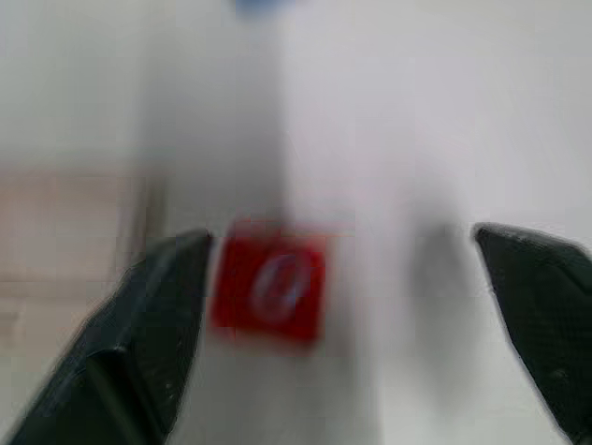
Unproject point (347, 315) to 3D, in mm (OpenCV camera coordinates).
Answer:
(14, 26, 104)

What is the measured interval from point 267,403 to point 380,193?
6.8 centimetres

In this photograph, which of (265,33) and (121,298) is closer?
(121,298)

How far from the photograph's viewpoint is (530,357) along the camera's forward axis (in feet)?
0.250

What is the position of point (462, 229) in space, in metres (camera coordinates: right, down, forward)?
(0.050, 0.002, 0.110)

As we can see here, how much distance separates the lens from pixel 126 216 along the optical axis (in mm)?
111

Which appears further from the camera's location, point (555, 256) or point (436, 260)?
point (436, 260)

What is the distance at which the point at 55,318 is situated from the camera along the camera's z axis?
0.102m

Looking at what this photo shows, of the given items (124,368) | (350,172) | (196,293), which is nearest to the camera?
(124,368)

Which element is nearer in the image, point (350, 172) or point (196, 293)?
point (196, 293)

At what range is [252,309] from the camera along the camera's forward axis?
0.101m

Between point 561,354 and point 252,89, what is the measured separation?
11.2 centimetres

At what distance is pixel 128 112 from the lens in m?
0.124

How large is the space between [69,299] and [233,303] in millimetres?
47

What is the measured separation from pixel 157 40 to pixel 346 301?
0.114m

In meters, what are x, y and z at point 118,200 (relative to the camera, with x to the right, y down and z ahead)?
(-0.055, -0.007, 0.113)

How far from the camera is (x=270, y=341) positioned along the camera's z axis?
0.327 feet

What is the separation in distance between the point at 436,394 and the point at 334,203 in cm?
6.0

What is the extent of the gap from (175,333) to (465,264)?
0.268 feet

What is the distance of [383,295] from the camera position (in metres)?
0.106

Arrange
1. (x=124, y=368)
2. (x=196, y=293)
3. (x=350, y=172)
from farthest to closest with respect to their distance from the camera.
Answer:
(x=350, y=172)
(x=196, y=293)
(x=124, y=368)

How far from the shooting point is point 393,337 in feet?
0.337

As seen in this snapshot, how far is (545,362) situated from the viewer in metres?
0.072
